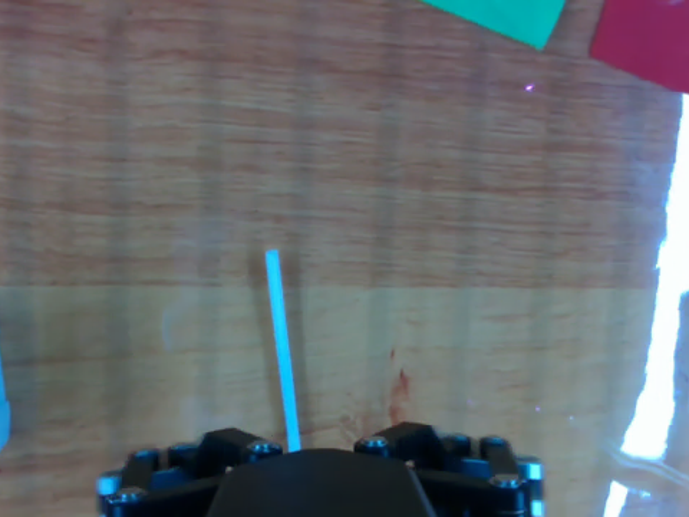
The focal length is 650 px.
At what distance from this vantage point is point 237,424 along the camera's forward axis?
300 millimetres

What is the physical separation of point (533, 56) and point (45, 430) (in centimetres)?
27.9

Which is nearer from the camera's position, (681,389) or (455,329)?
(455,329)

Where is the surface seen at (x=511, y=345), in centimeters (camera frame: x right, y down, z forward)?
(8.2, 4.2, 31.9)

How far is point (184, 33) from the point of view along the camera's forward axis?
277mm

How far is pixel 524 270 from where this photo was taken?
1.037ft

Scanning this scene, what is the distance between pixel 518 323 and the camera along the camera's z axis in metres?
0.319

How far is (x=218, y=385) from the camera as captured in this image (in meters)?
0.296

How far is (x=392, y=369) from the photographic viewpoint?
31.0cm

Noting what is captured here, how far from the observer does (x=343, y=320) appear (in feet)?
0.995

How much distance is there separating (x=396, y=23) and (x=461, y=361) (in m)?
0.160

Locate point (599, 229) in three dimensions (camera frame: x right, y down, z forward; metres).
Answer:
(0.124, -0.014, 0.321)

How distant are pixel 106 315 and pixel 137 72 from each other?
0.348ft

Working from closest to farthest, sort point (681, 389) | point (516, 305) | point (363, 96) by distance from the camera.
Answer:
point (363, 96)
point (516, 305)
point (681, 389)

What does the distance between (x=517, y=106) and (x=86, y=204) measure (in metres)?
0.200

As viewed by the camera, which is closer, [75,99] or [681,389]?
[75,99]

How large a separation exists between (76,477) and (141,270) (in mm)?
99

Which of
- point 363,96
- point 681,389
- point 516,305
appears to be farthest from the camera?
point 681,389

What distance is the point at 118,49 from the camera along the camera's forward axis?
27.3cm

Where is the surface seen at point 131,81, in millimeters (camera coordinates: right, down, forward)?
(-91, -76, 276)

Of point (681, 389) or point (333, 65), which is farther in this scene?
point (681, 389)

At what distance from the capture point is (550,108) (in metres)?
0.310

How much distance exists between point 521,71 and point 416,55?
5.0 cm
